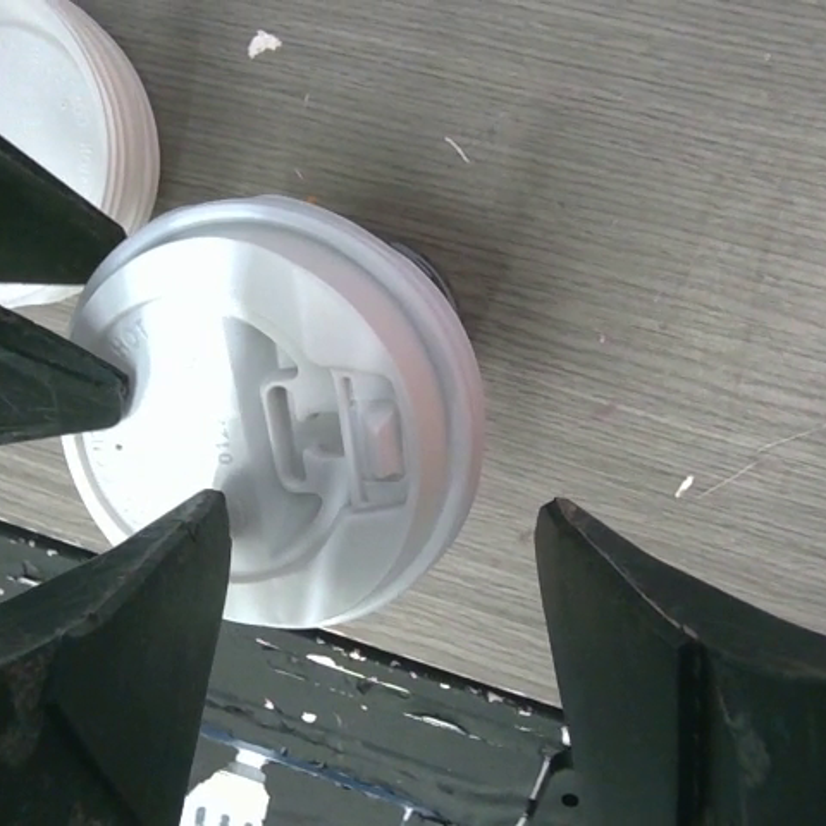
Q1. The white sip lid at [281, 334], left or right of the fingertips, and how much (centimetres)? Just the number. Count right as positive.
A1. -1.7

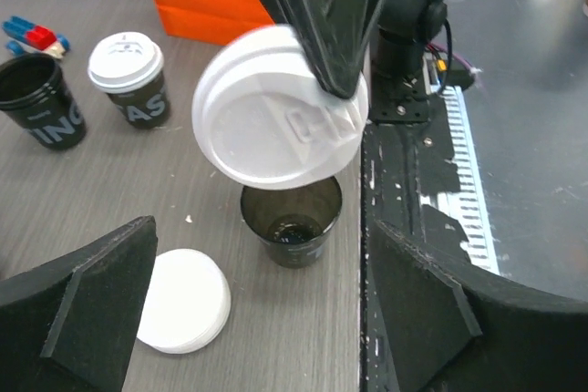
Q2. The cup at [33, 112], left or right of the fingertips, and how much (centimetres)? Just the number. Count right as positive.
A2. -26.9

